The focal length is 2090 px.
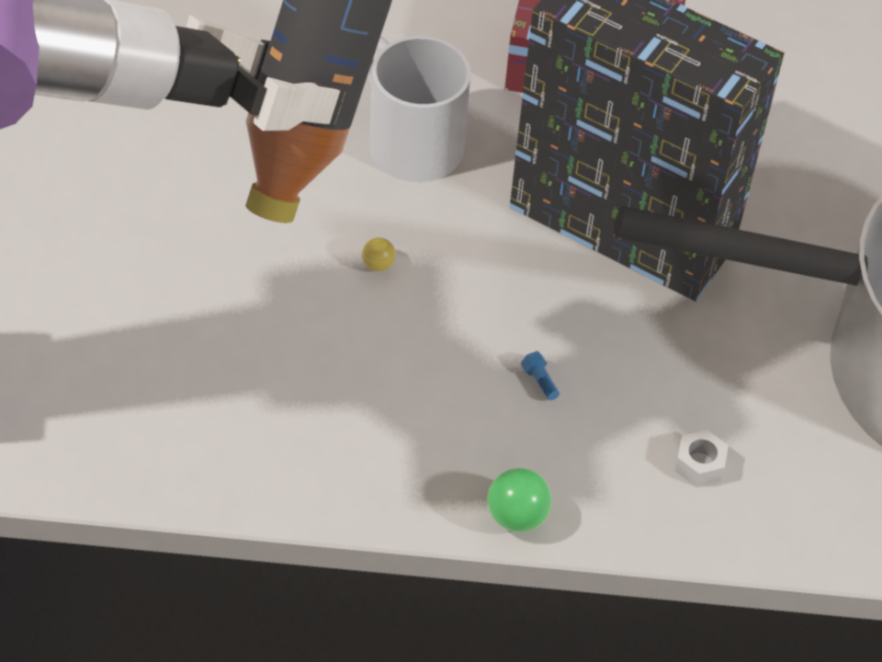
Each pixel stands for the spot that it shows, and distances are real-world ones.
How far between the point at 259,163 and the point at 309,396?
28.7 cm

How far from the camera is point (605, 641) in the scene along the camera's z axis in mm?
2221

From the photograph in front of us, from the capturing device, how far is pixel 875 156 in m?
1.618

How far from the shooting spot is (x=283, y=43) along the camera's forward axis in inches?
46.27

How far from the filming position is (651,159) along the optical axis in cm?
144.0

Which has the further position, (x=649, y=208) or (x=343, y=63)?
(x=649, y=208)

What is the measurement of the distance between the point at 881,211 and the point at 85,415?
0.569m

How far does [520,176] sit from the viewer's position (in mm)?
1533

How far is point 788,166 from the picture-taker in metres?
1.607

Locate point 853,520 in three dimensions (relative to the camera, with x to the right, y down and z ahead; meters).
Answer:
(0.280, 0.129, 1.415)

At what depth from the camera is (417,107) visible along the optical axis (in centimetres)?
151.2

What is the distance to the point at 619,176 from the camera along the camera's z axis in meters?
1.471

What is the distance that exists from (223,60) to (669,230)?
37.2 centimetres

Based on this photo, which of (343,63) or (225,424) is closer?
(343,63)

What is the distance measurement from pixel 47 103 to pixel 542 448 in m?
0.483

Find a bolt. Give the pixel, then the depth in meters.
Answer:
[540,374], 1.461 meters

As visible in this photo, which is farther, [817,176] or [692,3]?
[692,3]

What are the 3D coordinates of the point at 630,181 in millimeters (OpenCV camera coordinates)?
(134, -105, 1469)

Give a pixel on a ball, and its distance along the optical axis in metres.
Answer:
[378, 254], 1.506 metres
